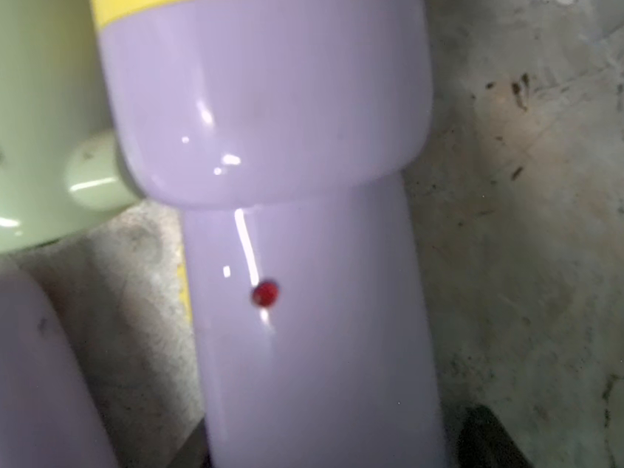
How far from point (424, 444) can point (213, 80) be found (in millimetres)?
54

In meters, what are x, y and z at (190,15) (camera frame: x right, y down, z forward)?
(-0.013, -0.023, 0.053)

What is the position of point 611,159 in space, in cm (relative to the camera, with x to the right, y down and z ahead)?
(5.3, -1.2, 8.5)

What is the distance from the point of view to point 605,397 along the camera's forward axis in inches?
3.73

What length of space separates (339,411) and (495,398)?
46 millimetres

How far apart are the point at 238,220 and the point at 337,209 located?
0.012m

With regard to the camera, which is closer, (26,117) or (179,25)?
(179,25)

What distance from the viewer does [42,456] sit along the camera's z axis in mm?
96

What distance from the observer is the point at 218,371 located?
7.0cm

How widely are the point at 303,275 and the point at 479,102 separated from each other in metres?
0.048

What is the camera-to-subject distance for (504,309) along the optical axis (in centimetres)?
9.5

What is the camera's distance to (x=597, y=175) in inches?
3.38

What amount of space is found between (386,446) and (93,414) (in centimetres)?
6.7

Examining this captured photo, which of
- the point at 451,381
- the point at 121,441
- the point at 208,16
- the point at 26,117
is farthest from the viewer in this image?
the point at 121,441

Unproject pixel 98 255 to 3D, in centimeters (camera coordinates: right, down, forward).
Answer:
(-4.6, 0.4, 11.4)

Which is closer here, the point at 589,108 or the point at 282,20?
the point at 282,20

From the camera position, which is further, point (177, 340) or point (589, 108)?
point (177, 340)

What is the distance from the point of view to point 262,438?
69 mm

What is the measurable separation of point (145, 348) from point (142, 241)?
0.022 m

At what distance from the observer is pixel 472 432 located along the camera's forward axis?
0.089 m

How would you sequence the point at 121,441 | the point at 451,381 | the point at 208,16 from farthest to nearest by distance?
the point at 121,441 → the point at 451,381 → the point at 208,16

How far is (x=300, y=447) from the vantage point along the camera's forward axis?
68 mm

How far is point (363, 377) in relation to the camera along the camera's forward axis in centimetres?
6.7
